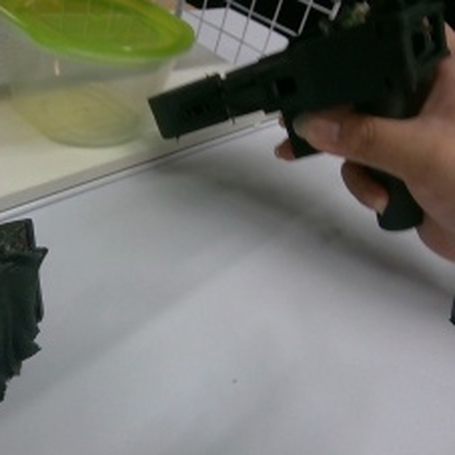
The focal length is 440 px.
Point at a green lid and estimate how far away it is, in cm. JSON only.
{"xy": [89, 21], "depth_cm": 25.2}
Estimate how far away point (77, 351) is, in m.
0.168
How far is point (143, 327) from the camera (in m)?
0.184
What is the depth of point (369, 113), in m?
0.201
